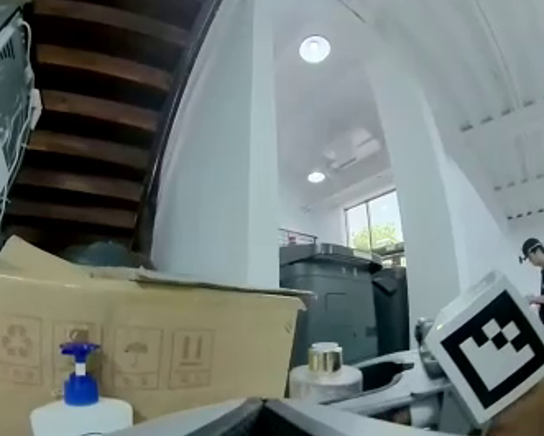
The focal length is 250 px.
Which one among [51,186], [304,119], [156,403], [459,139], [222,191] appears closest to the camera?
[156,403]

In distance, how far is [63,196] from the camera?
5.267ft

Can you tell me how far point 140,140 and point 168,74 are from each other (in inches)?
18.83

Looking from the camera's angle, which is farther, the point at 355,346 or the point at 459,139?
the point at 459,139

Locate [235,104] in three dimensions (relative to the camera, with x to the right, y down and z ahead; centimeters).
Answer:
(-12.5, -41.4, 89.4)

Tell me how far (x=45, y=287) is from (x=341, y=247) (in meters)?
0.857

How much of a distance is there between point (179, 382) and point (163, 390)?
0.067ft

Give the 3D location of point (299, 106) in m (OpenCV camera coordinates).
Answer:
(0.520, -2.090, 4.641)

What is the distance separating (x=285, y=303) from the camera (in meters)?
0.323

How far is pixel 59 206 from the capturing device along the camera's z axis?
5.196 feet

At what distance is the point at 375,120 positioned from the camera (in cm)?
485.5

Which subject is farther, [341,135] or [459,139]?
[341,135]

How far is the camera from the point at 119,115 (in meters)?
1.419

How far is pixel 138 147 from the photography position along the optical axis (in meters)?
1.663

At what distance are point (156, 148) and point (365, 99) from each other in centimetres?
401.9

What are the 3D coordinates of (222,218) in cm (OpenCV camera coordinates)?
(-15.2, -0.3, 77.0)

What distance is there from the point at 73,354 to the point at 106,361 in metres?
0.053

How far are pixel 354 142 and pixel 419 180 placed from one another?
15.867 ft

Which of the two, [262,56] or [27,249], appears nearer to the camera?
[27,249]

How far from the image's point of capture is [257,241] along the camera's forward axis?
0.618 metres

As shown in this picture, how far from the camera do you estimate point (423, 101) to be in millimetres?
1301

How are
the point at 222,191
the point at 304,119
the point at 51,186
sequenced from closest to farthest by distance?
the point at 222,191, the point at 51,186, the point at 304,119

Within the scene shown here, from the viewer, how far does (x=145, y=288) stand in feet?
0.735
